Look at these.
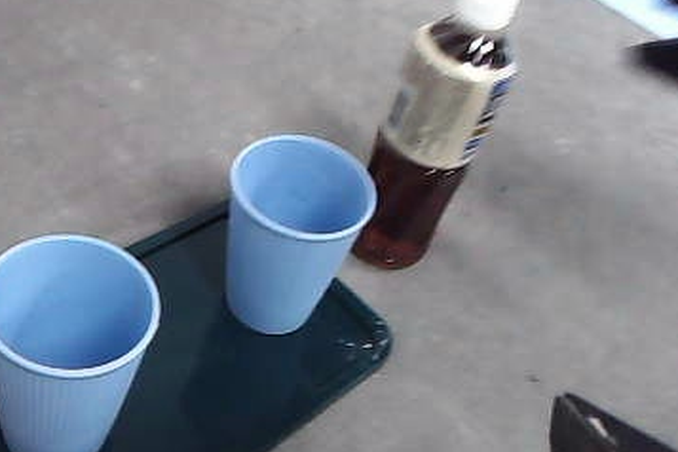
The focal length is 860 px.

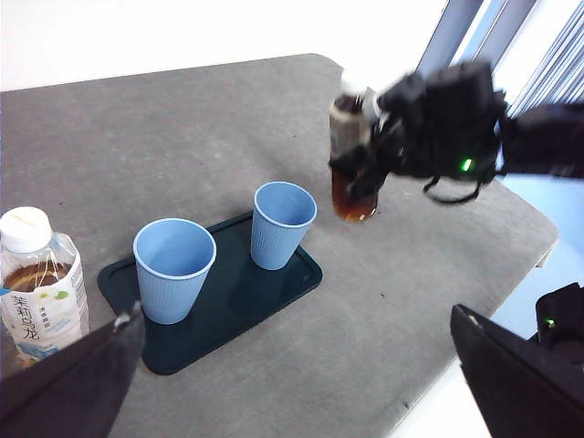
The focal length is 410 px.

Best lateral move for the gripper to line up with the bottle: left.
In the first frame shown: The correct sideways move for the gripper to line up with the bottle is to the right.
